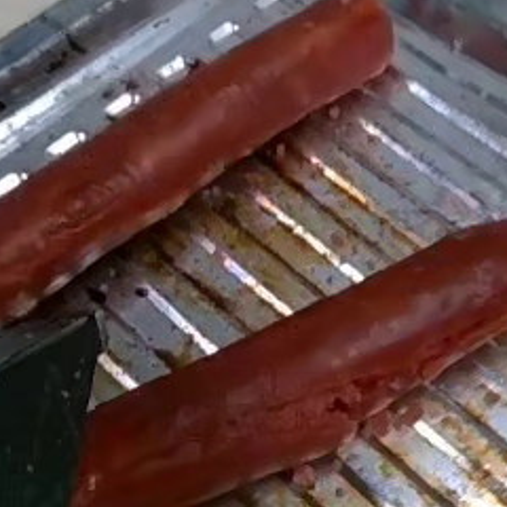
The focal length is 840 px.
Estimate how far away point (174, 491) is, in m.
0.108
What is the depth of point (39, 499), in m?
0.080
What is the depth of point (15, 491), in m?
0.075
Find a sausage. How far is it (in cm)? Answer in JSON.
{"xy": [123, 180], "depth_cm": 12.9}
